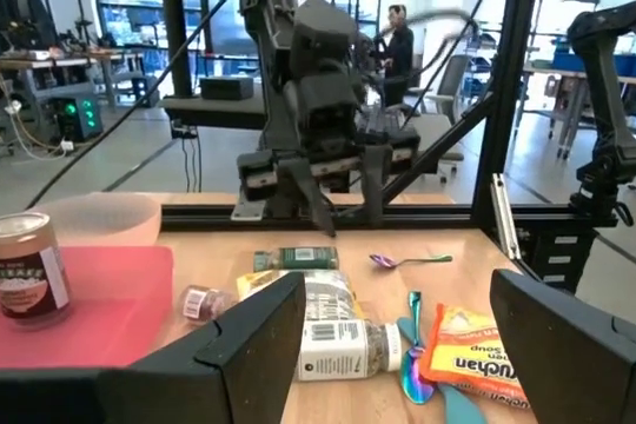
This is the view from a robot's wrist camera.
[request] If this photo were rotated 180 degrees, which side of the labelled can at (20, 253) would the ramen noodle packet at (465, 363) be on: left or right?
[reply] Left
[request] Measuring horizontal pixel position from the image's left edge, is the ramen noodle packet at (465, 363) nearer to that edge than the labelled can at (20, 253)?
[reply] No
